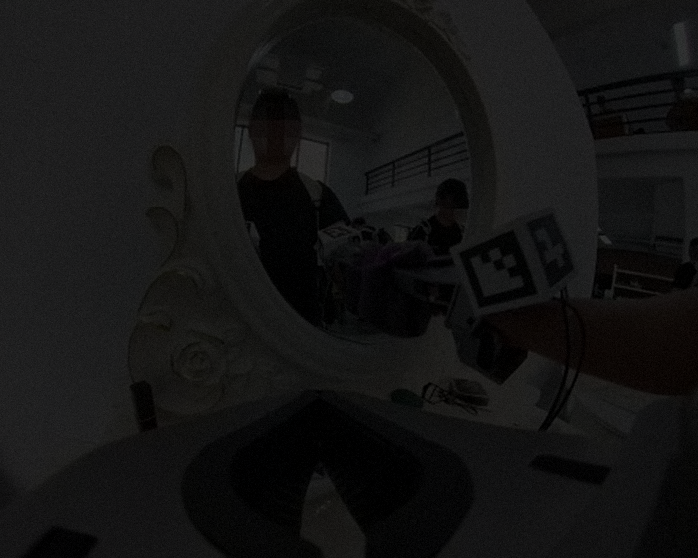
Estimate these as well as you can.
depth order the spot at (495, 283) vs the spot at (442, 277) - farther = The spot at (442, 277).
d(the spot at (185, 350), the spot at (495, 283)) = 11.7 inches.
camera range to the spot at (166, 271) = 7.9 inches.
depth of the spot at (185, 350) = 8.2 inches.
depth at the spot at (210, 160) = 7.8 inches.
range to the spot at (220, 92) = 7.4 inches.
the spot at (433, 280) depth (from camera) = 9.6 inches.
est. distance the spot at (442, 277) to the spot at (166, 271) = 11.1 inches.
